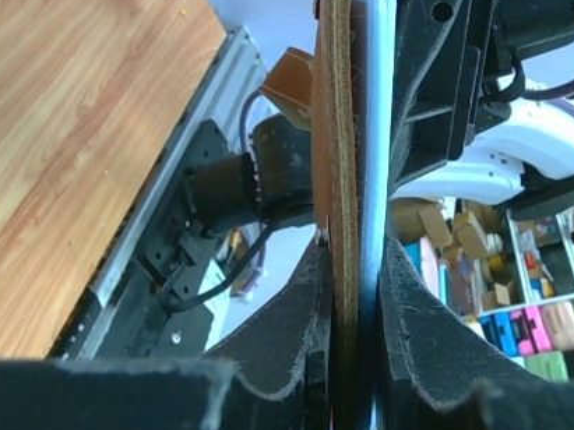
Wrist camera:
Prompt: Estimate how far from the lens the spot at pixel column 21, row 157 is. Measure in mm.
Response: approx. 401mm

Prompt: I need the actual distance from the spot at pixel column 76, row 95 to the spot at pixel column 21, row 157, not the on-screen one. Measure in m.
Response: approx. 0.079m

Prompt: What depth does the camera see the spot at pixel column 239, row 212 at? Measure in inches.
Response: approx. 20.9in

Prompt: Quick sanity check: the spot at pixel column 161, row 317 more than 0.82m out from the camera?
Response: no

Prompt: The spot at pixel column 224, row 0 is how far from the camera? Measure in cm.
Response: approx. 75.8cm

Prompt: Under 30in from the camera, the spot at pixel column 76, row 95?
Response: yes

